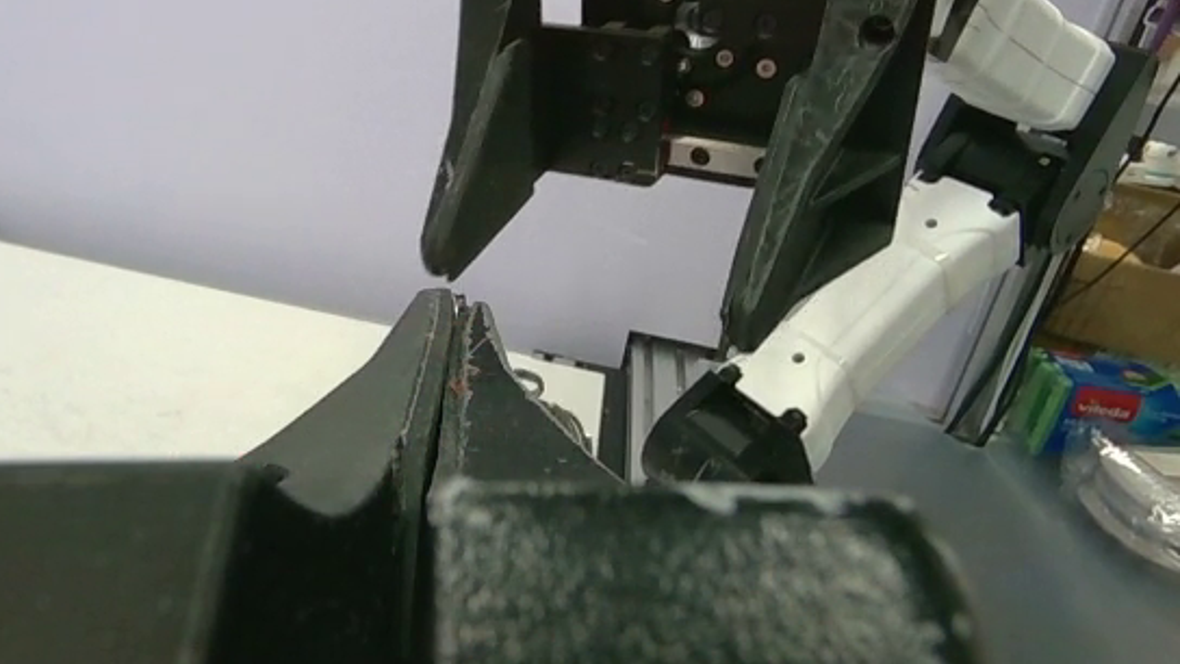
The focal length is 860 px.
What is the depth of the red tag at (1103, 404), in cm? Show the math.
Actual span ≈ 5.2 cm
Opposite edges: (1074, 401), (1139, 408)
Apparent span = √((1139 - 1074)² + (408 - 401)²) = 65 px
Distance = focal length × actual span / apparent span = 860 × 5.2 / 65 = 68.8 cm
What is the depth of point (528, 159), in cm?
23.4
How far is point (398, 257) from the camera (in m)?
0.829
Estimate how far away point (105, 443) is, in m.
0.598
